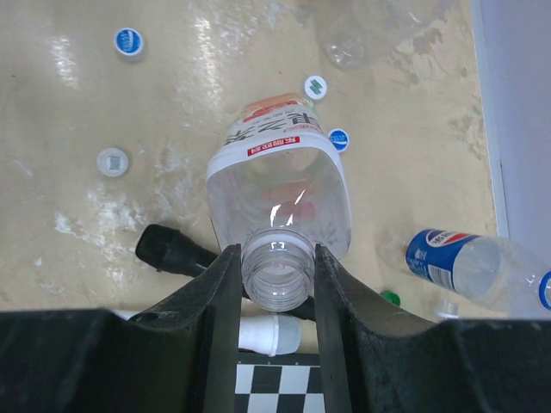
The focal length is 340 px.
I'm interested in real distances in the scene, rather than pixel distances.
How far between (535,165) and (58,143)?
59.5 centimetres

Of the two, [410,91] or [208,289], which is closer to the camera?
[208,289]

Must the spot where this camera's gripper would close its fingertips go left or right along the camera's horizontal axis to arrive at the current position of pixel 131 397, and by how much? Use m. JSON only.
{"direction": "left", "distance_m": 0.019}

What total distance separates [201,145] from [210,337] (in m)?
0.344

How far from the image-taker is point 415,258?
37.5 centimetres

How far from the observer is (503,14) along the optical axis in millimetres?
456

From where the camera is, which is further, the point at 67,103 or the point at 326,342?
the point at 67,103

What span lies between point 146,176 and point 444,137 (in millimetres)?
394

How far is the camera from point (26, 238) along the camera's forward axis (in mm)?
358

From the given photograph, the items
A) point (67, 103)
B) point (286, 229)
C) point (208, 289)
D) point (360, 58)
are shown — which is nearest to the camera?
point (208, 289)

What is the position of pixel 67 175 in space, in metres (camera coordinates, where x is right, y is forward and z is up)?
(-0.233, 0.364, 0.040)

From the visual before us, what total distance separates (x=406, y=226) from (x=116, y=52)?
41.3 cm

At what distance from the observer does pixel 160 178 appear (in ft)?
1.267

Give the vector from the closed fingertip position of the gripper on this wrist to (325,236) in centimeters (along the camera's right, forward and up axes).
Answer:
(2.5, 3.1, 0.5)

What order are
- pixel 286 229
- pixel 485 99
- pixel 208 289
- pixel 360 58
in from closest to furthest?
pixel 208 289 → pixel 286 229 → pixel 360 58 → pixel 485 99

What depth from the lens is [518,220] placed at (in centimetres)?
50.1

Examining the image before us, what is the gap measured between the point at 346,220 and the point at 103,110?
0.316m

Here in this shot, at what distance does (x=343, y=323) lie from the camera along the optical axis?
7.4 centimetres

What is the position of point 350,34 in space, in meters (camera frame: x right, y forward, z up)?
(0.086, 0.422, 0.222)

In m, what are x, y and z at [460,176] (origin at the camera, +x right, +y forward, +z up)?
(0.253, 0.478, 0.050)

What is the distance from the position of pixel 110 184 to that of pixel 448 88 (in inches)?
17.86

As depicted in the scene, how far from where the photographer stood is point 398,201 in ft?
1.500

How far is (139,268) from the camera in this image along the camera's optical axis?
0.387 metres

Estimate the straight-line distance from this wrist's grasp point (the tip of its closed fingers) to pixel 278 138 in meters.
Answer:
0.061

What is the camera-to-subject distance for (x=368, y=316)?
7.2 centimetres

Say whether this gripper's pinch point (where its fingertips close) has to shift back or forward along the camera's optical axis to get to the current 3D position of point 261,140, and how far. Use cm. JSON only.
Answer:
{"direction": "forward", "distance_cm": 2.8}

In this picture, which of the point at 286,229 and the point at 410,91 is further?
the point at 410,91
